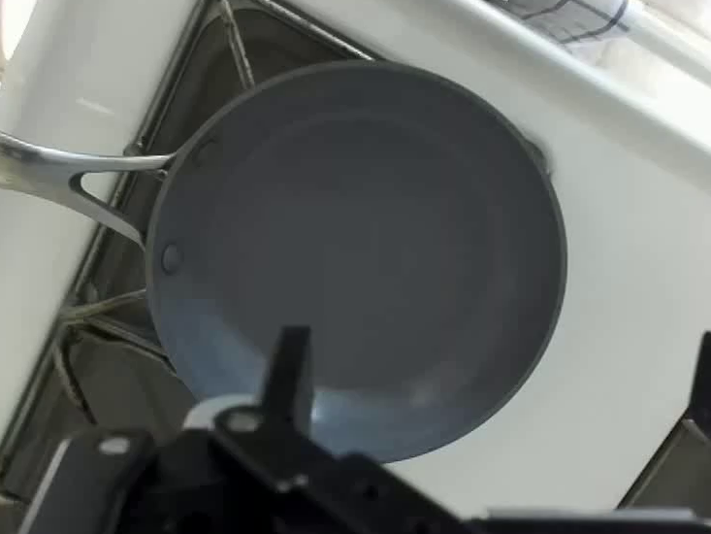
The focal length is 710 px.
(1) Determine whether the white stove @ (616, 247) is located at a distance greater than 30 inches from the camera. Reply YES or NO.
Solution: NO
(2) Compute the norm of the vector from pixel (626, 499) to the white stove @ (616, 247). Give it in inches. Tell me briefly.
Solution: Close to 6.4 inches.
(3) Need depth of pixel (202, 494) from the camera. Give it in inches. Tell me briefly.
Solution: Looks like 4.4 inches.
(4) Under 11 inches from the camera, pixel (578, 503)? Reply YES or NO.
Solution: NO
